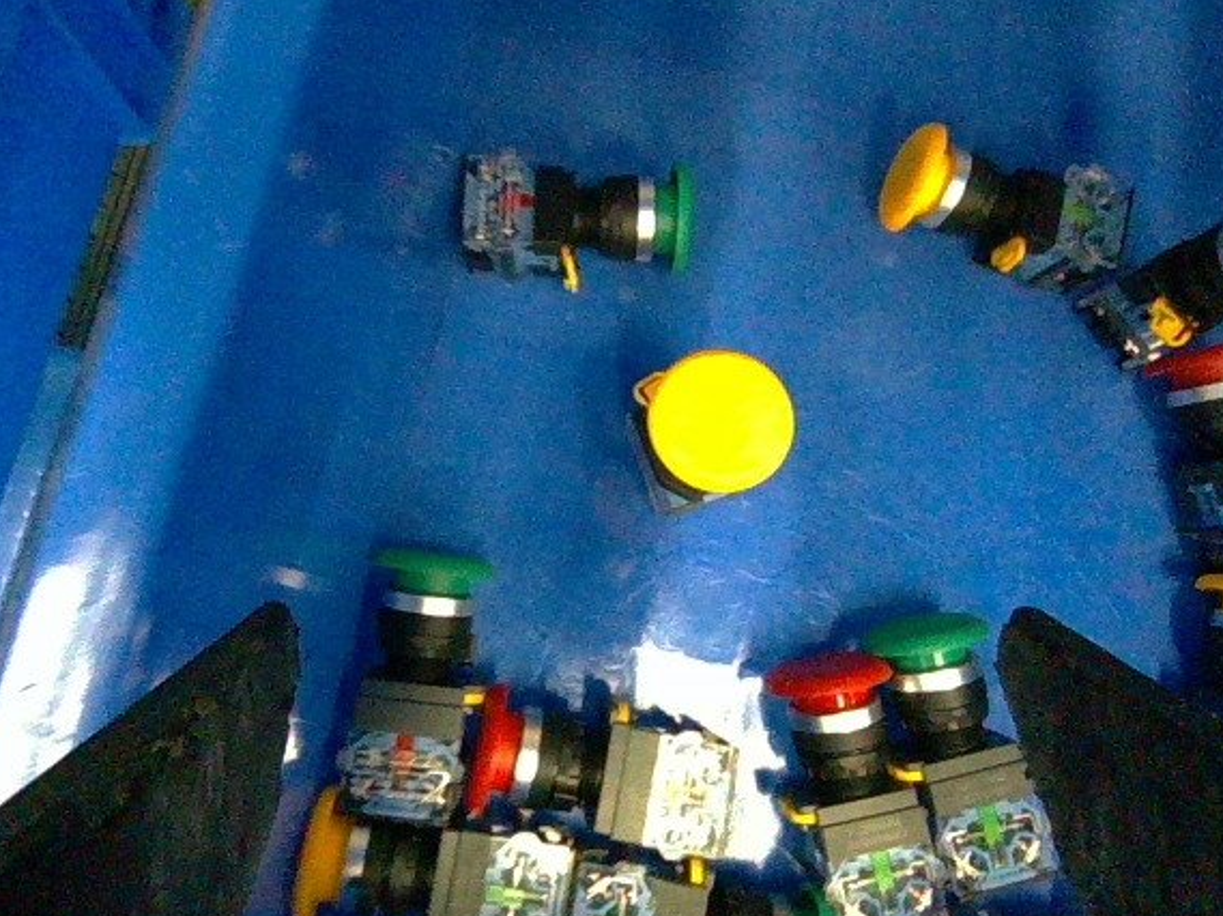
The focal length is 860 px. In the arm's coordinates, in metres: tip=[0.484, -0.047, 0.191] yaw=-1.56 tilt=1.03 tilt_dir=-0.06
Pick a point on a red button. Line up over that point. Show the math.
Red button: at (828, 678)
Going straight down, the gripper lands at: (504, 781)
Error right in the image ≈ 0.087 m
Error up in the image ≈ 0.027 m
Image right, in the arm's axes = (cos(yaw), sin(yaw)) = (cos(-1.56), sin(-1.56)) = (0.011, -1.000)
Image up, in the arm's axes = (-sin(yaw), cos(yaw)) = (1.000, 0.011)
Move = error right * image right + error up * image up = 0.087 * (0.011, -1.000) + 0.027 * (1.000, 0.011) = (0.028, -0.087) m
Goal = tip + move = (0.484, -0.047) + (0.028, -0.087) = (0.512, -0.134) m
Distance to move = sqrt(0.028^2 + (-0.087)^2) = 0.091 m
Already lined up (within 0.02 m)? 0.091 >= 0.02, so no
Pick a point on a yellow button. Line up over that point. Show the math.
Yellow button: at (721, 424)
Going straight down, the gripper lands at: (504, 781)
Error right in the image ≈ 0.042 m
Error up in the image ≈ 0.075 m
Image right, in the arm's axes = (cos(yaw), sin(yaw)) = (cos(-1.56), sin(-1.56)) = (0.011, -1.000)
Image up, in the arm's axes = (-sin(yaw), cos(yaw)) = (1.000, 0.011)
Move = error right * image right + error up * image up = 0.042 * (0.011, -1.000) + 0.075 * (1.000, 0.011) = (0.075, -0.041) m
Goal = tip + move = (0.484, -0.047) + (0.075, -0.041) = (0.559, -0.088) m
Distance to move = sqrt(0.075^2 + (-0.041)^2) = 0.085 m
Already lined up (within 0.02 m)? 0.085 >= 0.02, so no
